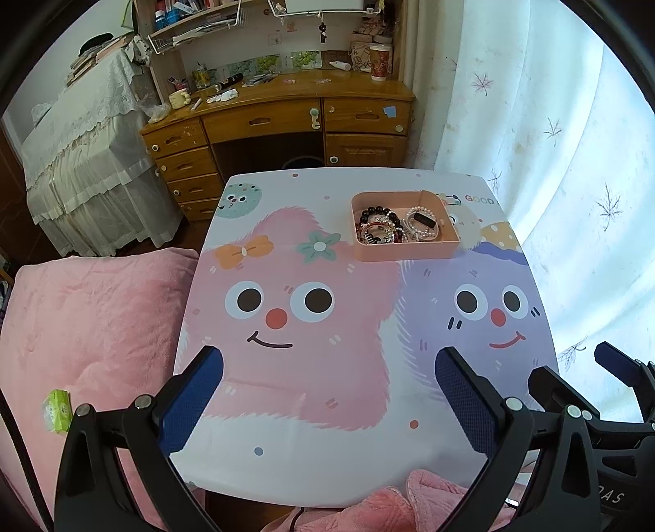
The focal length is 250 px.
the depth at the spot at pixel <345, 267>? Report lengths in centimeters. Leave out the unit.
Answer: 41.7
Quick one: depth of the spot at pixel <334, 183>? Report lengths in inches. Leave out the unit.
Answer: 21.0
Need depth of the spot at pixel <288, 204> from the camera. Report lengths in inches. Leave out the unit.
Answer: 19.9
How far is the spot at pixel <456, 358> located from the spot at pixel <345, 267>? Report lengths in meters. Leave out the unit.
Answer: 0.329
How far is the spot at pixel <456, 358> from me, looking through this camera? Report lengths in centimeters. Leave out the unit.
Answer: 9.4
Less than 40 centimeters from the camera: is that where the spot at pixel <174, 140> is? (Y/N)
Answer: N
